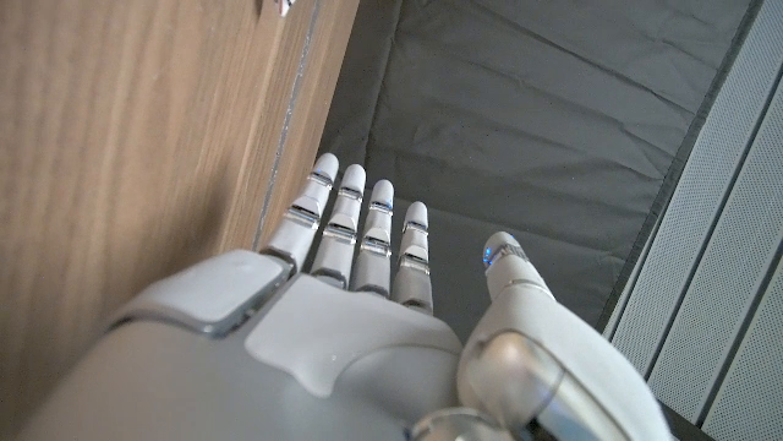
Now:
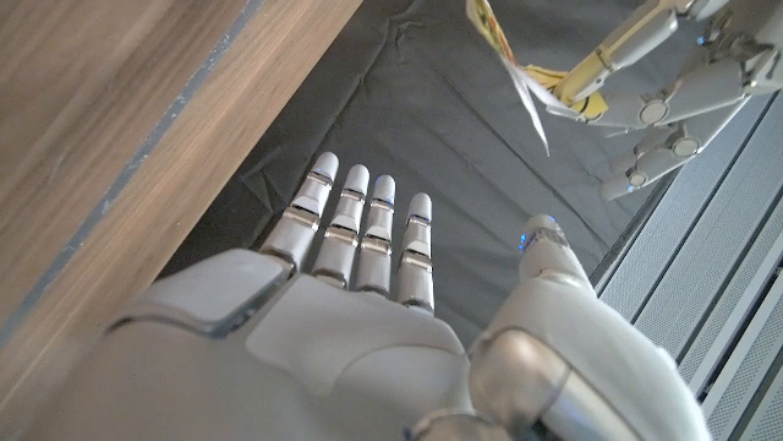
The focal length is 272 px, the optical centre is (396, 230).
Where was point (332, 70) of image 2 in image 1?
[363, 41]
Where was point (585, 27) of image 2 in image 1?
out of view
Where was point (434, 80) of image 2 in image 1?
[462, 8]
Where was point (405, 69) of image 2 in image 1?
[430, 9]
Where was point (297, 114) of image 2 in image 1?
[345, 98]
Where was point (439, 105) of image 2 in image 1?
[474, 33]
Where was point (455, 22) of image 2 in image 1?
out of view
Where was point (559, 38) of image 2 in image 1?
out of view
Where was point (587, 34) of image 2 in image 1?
out of view
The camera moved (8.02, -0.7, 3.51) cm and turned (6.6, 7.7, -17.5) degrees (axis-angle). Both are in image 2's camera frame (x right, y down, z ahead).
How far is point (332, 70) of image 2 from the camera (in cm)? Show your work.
Match in image 1: (363, 41)
Lens distortion: small, but non-square pixels can throw off triangulation
Depth by eye ≈ 51.5 cm
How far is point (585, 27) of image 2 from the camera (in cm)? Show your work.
Match in image 1: out of view, so can't triangulate
Depth by eye ≈ 58.9 cm
